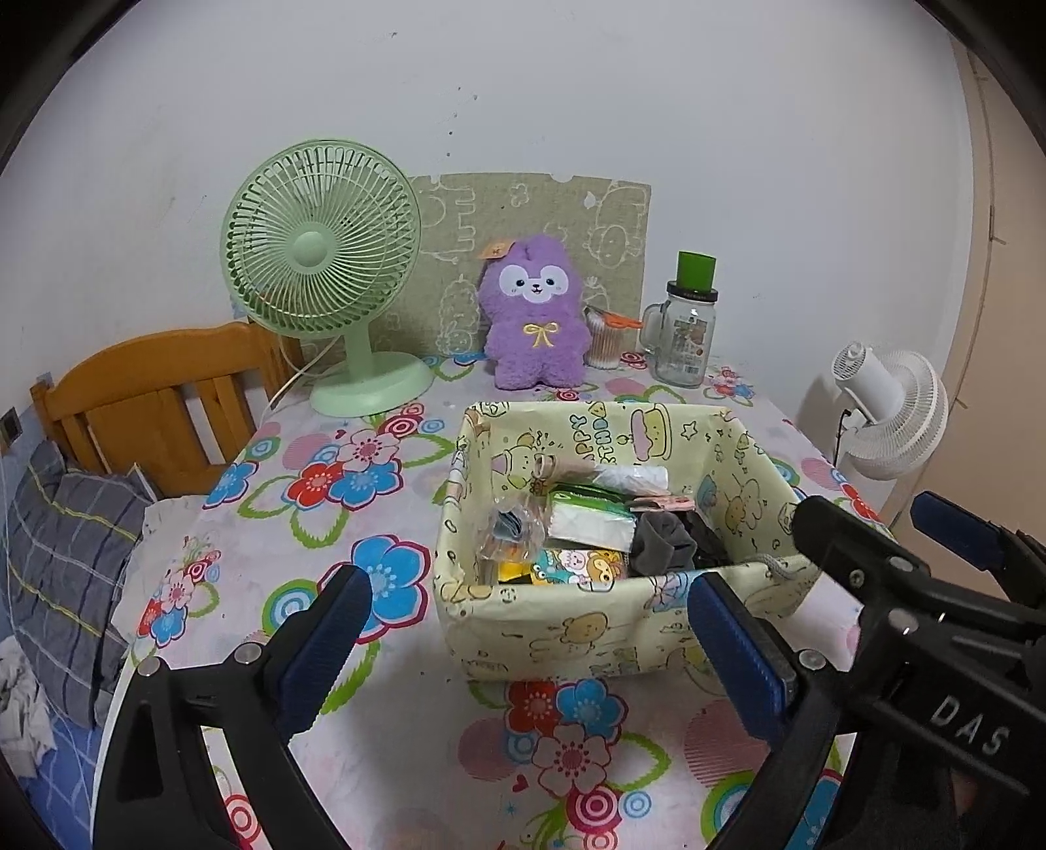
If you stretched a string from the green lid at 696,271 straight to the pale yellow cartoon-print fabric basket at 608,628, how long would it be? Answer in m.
0.466m.
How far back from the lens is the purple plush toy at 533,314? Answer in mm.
480mm.
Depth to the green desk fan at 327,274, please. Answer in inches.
12.8in.
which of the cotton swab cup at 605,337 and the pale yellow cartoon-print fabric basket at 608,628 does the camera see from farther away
The cotton swab cup.
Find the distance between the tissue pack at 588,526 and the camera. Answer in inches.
9.0in.
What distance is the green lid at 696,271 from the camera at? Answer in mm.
448mm.
